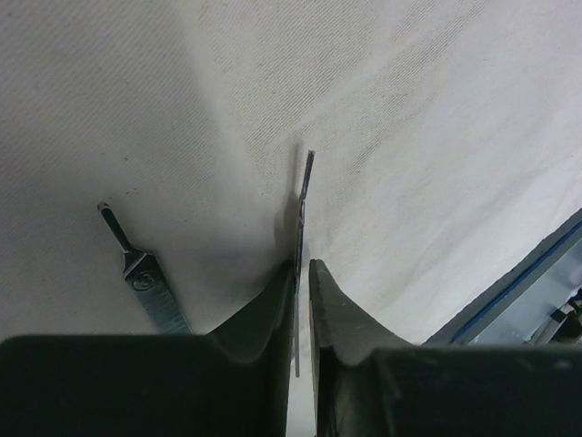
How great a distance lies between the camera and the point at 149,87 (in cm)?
8.0

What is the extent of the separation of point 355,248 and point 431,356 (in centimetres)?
13.6

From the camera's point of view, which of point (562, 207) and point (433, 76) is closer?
point (433, 76)

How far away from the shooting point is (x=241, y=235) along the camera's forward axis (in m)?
0.121

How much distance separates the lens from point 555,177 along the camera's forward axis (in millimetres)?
292

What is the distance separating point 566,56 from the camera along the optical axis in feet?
0.619

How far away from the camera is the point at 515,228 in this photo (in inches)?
11.88

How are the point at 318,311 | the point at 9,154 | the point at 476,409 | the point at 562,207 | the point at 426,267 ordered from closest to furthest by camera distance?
the point at 476,409 → the point at 9,154 → the point at 318,311 → the point at 426,267 → the point at 562,207

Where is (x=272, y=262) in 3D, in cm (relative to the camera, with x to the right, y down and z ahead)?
(-0.6, 1.5, 13.8)

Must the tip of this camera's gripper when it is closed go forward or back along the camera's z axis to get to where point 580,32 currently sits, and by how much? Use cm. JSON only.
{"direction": "forward", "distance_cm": 3.3}

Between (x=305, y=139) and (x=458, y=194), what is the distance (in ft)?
0.396

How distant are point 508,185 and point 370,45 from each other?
175mm

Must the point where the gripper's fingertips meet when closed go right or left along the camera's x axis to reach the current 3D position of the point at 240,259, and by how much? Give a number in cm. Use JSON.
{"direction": "left", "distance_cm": 2.0}

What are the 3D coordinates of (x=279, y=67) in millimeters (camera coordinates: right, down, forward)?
(-3, -37, 96)

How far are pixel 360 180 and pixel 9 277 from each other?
0.348 feet

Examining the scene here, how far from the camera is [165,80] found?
8.1 cm

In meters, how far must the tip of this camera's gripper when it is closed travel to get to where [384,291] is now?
0.082

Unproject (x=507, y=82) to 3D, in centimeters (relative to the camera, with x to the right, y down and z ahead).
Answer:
(9.4, -5.9, 16.7)

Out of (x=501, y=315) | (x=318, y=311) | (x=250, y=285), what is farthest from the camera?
(x=501, y=315)

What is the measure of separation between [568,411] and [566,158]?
0.316 metres

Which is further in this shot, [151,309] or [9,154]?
[151,309]

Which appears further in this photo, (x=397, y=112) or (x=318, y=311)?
(x=397, y=112)

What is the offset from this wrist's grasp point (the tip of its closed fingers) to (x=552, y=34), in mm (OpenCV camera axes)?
(111, -100, 18)

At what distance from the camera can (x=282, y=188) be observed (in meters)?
0.120

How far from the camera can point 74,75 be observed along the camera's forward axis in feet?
0.233

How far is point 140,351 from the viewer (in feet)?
0.110

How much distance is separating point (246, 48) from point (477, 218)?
0.201m
